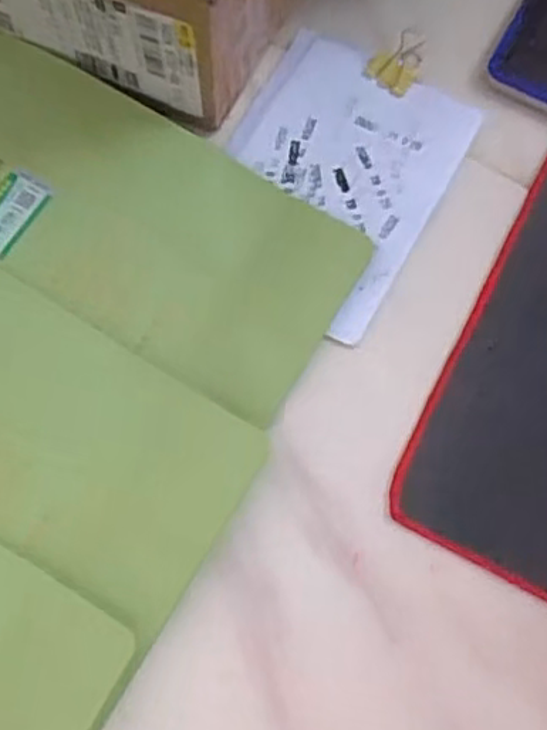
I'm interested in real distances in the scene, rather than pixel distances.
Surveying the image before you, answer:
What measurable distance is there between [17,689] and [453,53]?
1.442ft

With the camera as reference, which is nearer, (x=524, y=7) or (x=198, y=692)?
(x=198, y=692)

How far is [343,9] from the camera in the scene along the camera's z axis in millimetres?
497

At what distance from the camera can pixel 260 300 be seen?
434 millimetres

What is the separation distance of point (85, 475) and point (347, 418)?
125mm

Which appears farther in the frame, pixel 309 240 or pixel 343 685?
pixel 309 240

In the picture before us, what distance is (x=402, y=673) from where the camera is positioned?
1.278 ft

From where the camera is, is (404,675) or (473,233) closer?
(404,675)

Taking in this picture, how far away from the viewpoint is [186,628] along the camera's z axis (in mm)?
383

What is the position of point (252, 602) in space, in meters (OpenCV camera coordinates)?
(-0.010, 0.105, 0.390)

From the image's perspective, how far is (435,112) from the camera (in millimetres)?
467

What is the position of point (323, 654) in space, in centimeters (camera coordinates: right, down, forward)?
(2.2, 12.7, 38.9)

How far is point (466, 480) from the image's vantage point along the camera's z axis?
1.382ft

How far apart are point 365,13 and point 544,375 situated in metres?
0.241

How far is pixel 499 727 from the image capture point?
0.385 metres

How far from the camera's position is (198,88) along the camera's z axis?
1.374 ft

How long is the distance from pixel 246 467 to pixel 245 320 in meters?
0.075

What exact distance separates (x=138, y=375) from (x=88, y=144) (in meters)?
0.123

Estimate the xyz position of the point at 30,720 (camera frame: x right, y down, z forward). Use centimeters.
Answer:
(-10.0, 14.6, 36.0)

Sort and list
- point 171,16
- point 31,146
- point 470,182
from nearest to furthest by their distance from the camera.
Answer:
point 171,16 < point 31,146 < point 470,182

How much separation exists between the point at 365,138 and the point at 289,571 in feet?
0.743

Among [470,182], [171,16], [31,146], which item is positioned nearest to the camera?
[171,16]

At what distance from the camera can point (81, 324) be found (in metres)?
0.406
